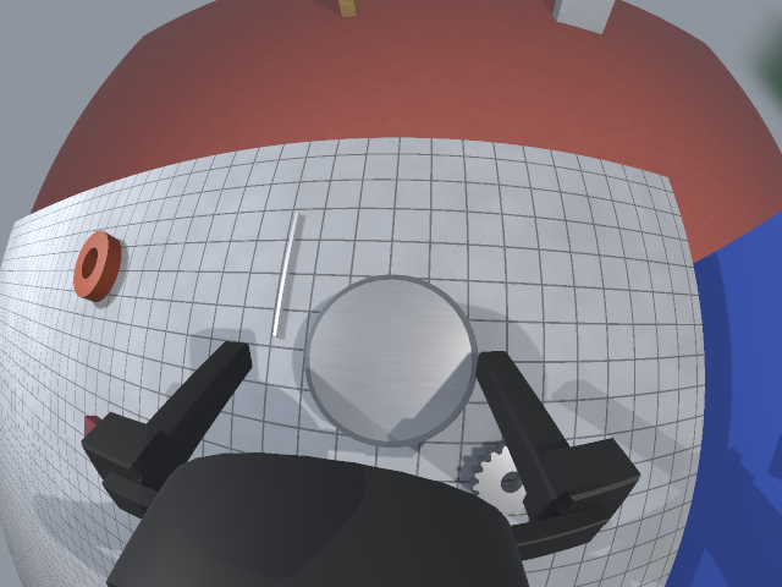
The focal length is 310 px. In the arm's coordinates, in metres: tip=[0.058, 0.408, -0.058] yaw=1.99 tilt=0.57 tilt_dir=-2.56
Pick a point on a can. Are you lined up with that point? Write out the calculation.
Can: pixel (391, 361)
Going straight down, the gripper lands at: (364, 362)
Gap right in the picture ≈ 0.013 m
Gap up in the picture ≈ 0.002 m
Picture right, in the arm's axes = (cos(yaw), sin(yaw)) = (cos(1.99), sin(1.99)) = (-0.407, 0.913)
Picture up, in the arm's axes = (-sin(yaw), cos(yaw)) = (-0.913, -0.407)
Move = gap right * picture right + gap up * picture up = 0.013 * (-0.407, 0.913) + 0.002 * (-0.913, -0.407) = (-0.007, 0.011) m
Goal = tip + move = (0.058, 0.408) + (-0.007, 0.011) = (0.051, 0.419) m
Distance to move = sqrt((-0.007)^2 + 0.011^2) = 0.013 m
Lined up (within 0.02 m)? 0.013 < 0.02, so yes
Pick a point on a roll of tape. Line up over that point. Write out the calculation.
Roll of tape: pixel (103, 269)
Going straight down, the gripper lands at: (364, 362)
Gap right in the picture ≈ -0.249 m
Gap up in the picture ≈ 0.061 m
Picture right, in the arm's axes = (cos(yaw), sin(yaw)) = (cos(1.99), sin(1.99)) = (-0.407, 0.913)
Picture up, in the arm's axes = (-sin(yaw), cos(yaw)) = (-0.913, -0.407)
Move = gap right * picture right + gap up * picture up = -0.249 * (-0.407, 0.913) + 0.061 * (-0.913, -0.407) = (0.046, -0.252) m
Goal = tip + move = (0.058, 0.408) + (0.046, -0.252) = (0.104, 0.156) m
Distance to move = sqrt(0.046^2 + (-0.252)^2) = 0.256 m
Lined up to begin with (within 0.02 m)? 0.256 >= 0.02, so no
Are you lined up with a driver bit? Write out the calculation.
Driver bit: pixel (285, 275)
Going straight down, the gripper lands at: (364, 362)
Gap right in the picture ≈ -0.059 m
Gap up in the picture ≈ 0.054 m
Picture right, in the arm's axes = (cos(yaw), sin(yaw)) = (cos(1.99), sin(1.99)) = (-0.407, 0.913)
Picture up, in the arm's axes = (-sin(yaw), cos(yaw)) = (-0.913, -0.407)
Move = gap right * picture right + gap up * picture up = -0.059 * (-0.407, 0.913) + 0.054 * (-0.913, -0.407) = (-0.025, -0.076) m
Goal = tip + move = (0.058, 0.408) + (-0.025, -0.076) = (0.033, 0.332) m
Distance to move = sqrt((-0.025)^2 + (-0.076)^2) = 0.080 m
Lined up (within 0.02 m)? 0.080 >= 0.02, so no
